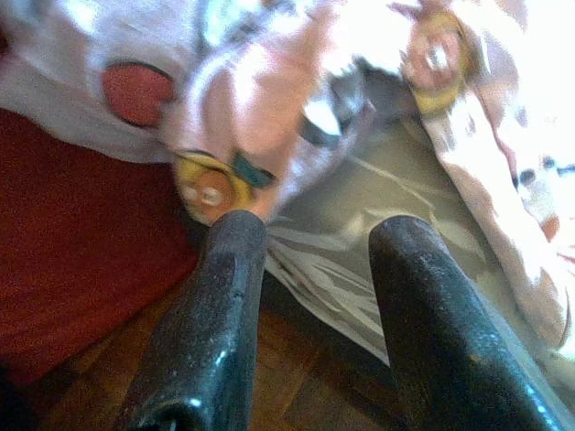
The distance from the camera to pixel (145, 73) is 276 mm.
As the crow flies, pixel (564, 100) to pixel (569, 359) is 185 mm.
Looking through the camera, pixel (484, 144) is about 239 mm away.
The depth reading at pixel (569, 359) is 244 mm.
